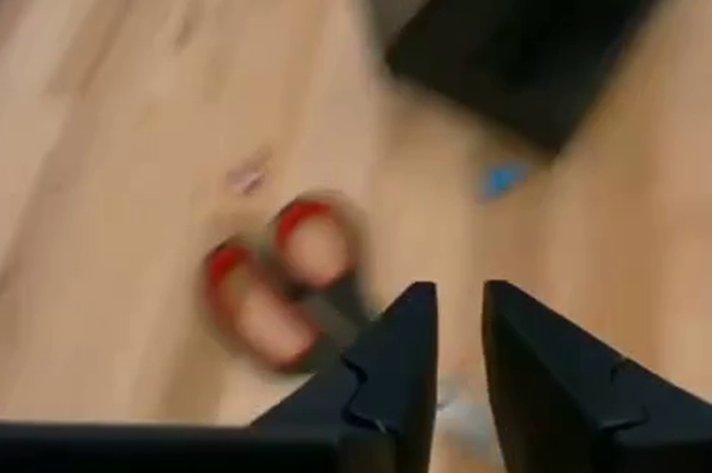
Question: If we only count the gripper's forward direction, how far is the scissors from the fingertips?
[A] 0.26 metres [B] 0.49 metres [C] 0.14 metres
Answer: C

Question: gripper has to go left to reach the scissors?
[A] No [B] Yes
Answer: B

